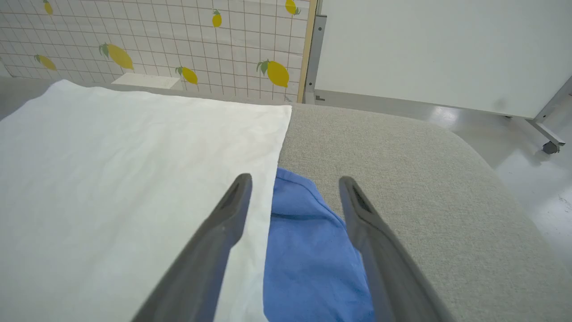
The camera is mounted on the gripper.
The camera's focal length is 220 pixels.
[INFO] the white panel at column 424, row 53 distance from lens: 86.8 cm.
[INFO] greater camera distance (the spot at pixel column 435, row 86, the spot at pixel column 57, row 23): The spot at pixel column 435, row 86.
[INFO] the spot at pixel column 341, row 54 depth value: 89.2 cm.
